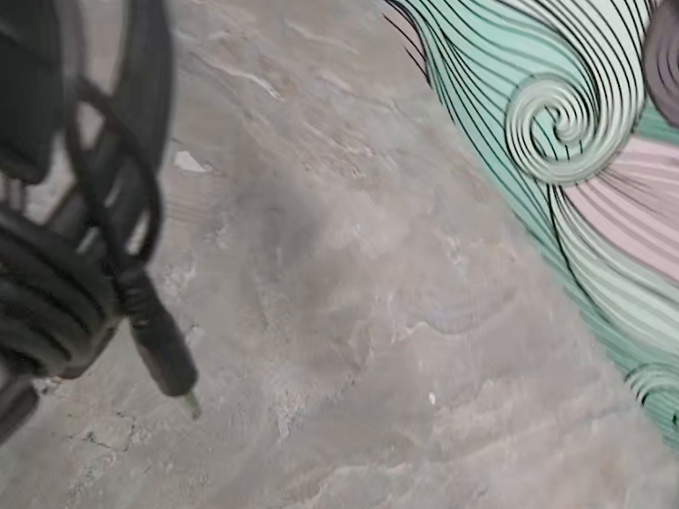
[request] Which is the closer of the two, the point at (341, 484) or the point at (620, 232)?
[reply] the point at (341, 484)
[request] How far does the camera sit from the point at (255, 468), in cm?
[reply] 37.4cm
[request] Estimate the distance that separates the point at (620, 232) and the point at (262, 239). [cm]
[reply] 38.6cm
